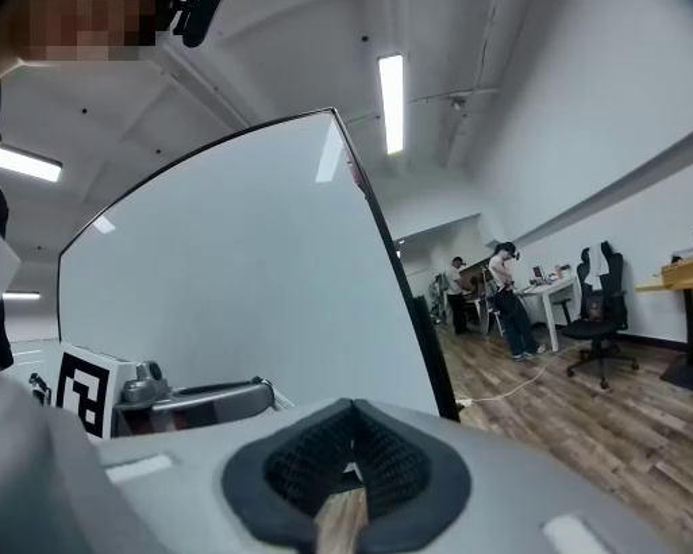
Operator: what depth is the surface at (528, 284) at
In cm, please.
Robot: 243.7
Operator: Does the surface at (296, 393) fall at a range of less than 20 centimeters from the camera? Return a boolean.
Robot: False
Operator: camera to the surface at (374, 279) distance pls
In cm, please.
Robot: 41.6
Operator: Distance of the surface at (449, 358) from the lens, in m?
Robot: 2.830
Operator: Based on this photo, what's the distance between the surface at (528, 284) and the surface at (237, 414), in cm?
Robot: 364.3
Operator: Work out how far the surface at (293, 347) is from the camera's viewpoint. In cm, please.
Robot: 38.5
